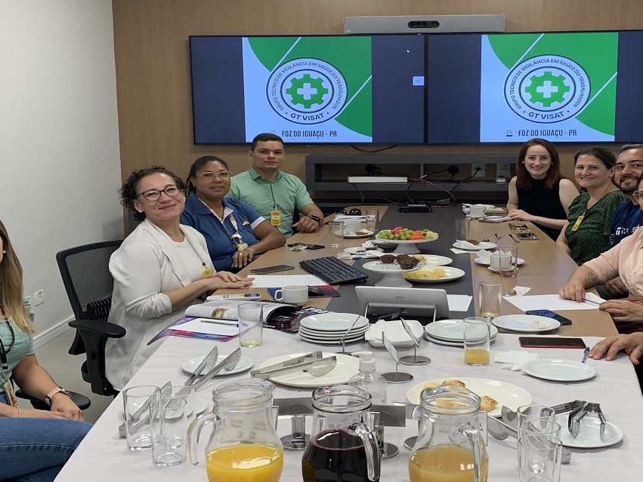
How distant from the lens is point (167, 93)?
6411 millimetres

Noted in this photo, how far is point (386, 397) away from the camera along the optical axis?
1.60 metres

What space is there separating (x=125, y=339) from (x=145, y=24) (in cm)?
409

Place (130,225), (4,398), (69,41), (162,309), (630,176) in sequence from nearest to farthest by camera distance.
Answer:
1. (4,398)
2. (162,309)
3. (630,176)
4. (69,41)
5. (130,225)

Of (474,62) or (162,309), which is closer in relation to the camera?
(162,309)

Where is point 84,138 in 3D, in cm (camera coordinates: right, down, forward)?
(-180, -78, 575)

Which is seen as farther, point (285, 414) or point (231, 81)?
point (231, 81)

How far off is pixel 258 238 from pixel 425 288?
2.42m

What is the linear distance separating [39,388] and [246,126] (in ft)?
13.8

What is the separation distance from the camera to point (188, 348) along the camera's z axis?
210 centimetres

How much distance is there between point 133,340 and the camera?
292cm

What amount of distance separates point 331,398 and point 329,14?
17.8 ft

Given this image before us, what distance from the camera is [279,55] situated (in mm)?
6194

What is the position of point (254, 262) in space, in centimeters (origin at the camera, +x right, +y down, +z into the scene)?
(-32, 10, 355)

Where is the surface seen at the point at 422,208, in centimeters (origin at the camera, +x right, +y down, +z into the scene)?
(78, -25, 565)

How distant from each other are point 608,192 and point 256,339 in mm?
2917

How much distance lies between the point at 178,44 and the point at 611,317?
4.84m

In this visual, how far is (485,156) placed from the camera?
6017mm

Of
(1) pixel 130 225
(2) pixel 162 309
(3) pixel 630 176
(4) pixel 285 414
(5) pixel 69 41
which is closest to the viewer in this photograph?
(4) pixel 285 414

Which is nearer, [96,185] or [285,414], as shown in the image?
[285,414]

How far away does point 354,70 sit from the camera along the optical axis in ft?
20.2

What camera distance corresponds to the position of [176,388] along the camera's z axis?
1.74 metres

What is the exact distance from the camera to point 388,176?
6362 millimetres
